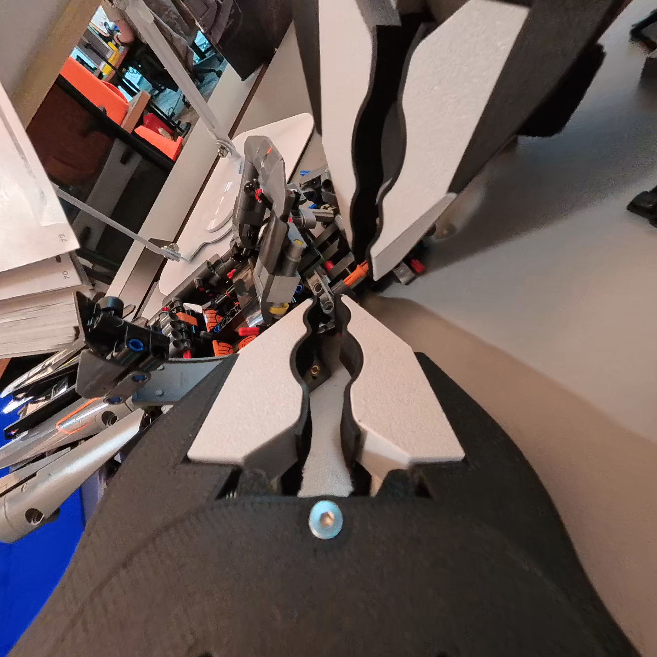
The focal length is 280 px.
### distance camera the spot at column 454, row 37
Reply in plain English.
The spot at column 454, row 37 sits about 2.6 inches away.

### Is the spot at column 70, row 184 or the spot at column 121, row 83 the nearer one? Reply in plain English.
The closer one is the spot at column 70, row 184.

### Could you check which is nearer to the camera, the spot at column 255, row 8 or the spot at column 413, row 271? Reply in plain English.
The spot at column 413, row 271, by the look of it.

